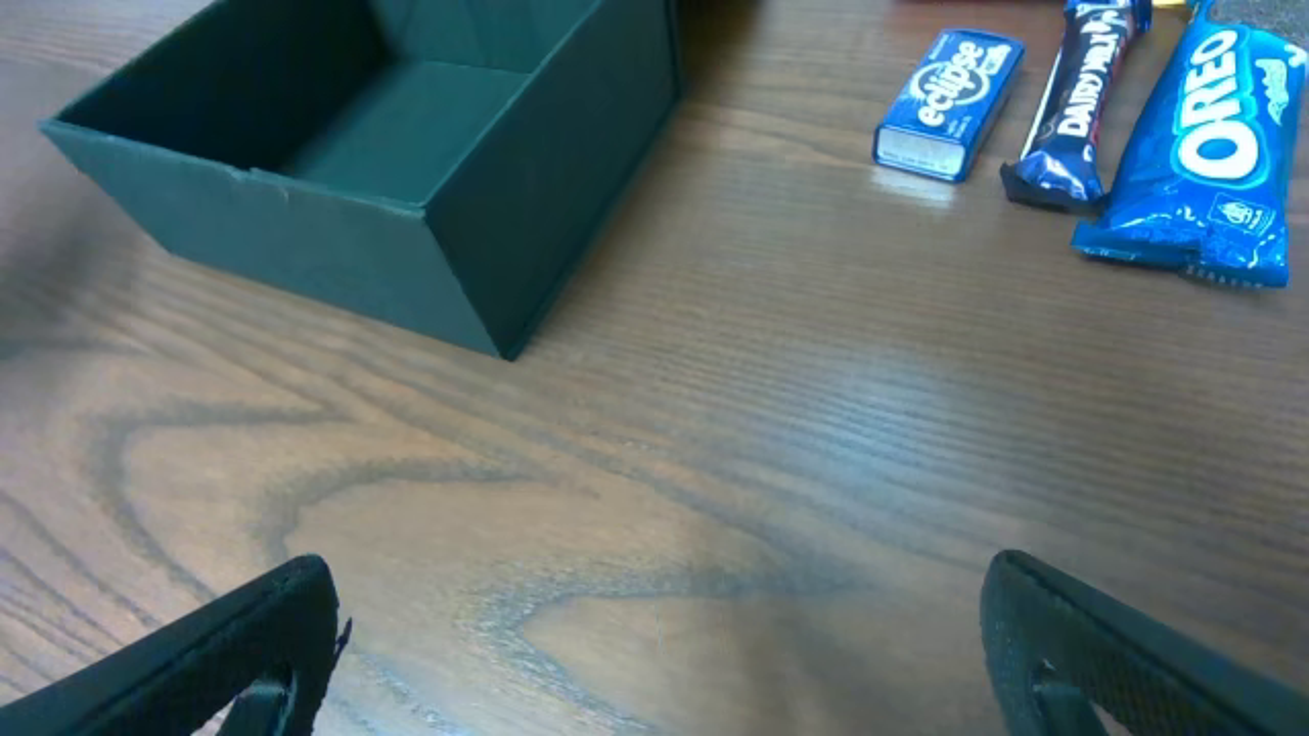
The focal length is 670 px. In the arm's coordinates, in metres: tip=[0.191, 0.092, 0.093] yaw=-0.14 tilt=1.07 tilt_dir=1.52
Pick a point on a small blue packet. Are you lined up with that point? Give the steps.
Small blue packet: at (1193, 221)
Where the gripper would land if lowered vertically: (710, 722)
Gap right in the image ≈ 0.171 m
Gap up in the image ≈ 0.144 m
Image right, in the arm's axes = (cos(yaw), sin(yaw)) = (cos(-0.14), sin(-0.14)) = (0.990, -0.140)
Image up, in the arm's axes = (-sin(yaw), cos(yaw)) = (0.140, 0.990)
Move = gap right · image right + gap up · image up = 0.171 · (0.990, -0.140) + 0.144 · (0.140, 0.990) = (0.189, 0.119) m
Target = tip + move = (0.191, 0.092) + (0.189, 0.119) = (0.380, 0.211) m
Distance to move = √(0.189² + 0.119²) = 0.223 m
Lined up (within 0.02 m)? 0.223 ≥ 0.02, so no
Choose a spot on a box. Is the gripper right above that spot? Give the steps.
Box: at (375, 152)
Where the gripper would land if lowered vertically: (710, 722)
Gap right in the image ≈ -0.165 m
Gap up in the image ≈ 0.269 m
Image right, in the arm's axes = (cos(yaw), sin(yaw)) = (cos(-0.14), sin(-0.14)) = (0.990, -0.140)
Image up, in the arm's axes = (-sin(yaw), cos(yaw)) = (0.140, 0.990)
Move = gap right · image right + gap up · image up = -0.165 · (0.990, -0.140) + 0.269 · (0.140, 0.990) = (-0.126, 0.289) m
Target = tip + move = (0.191, 0.092) + (-0.126, 0.289) = (0.065, 0.381) m
Distance to move = √((-0.126)² + 0.289²) = 0.315 m
Lined up (within 0.02 m)? 0.315 ≥ 0.02, so no
